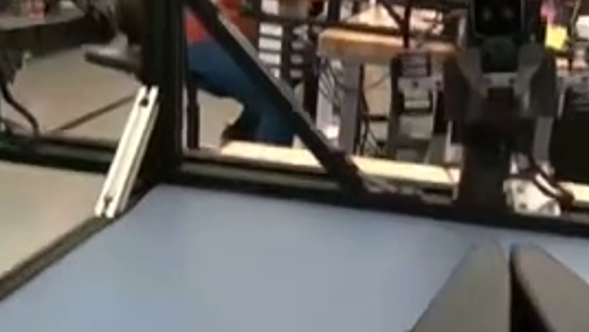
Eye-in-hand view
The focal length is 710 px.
<question>How far does the point at (124, 313) lie from the point of view of this shot?
[A] 57.6 cm
[B] 97.9 cm</question>
<answer>A</answer>
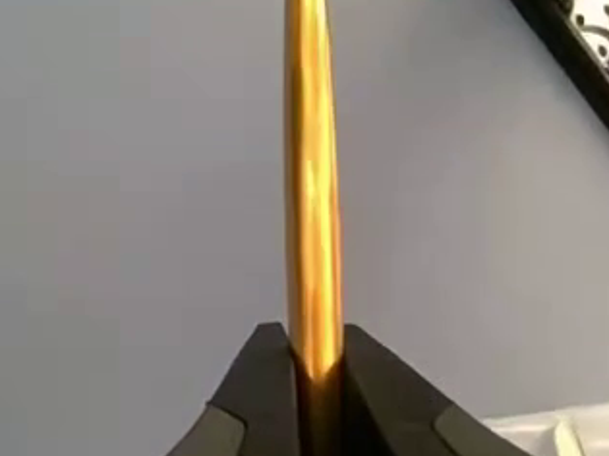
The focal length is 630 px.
<question>How far does the point at (47, 194) lie from the point of view of this shot?
[A] 75.1 cm
[B] 20.3 cm
[C] 144.2 cm
[D] 39.1 cm</question>
<answer>B</answer>
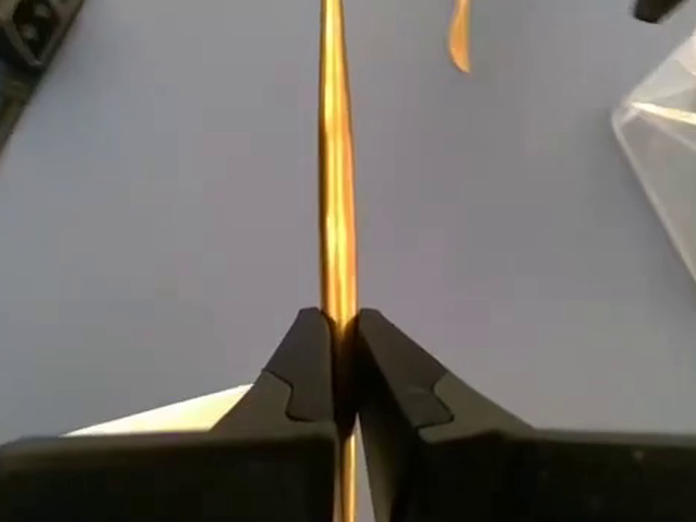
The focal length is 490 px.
<question>How far does the point at (584, 467) lie from the point of view of this shot?
[A] 3.7 cm
[B] 13.9 cm
[C] 1.9 cm
[D] 7.1 cm</question>
<answer>A</answer>
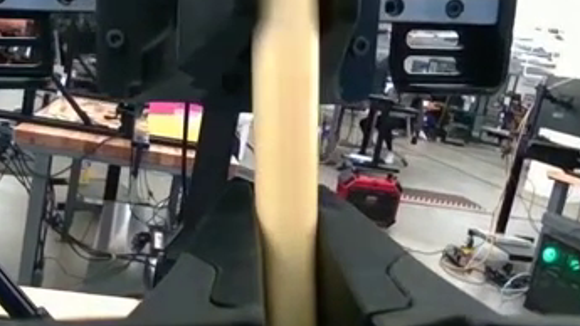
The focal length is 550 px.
<question>How far does the point at (313, 162) lie from the point of view of this shot?
[A] 16.0 cm
[B] 9.3 cm</question>
<answer>B</answer>
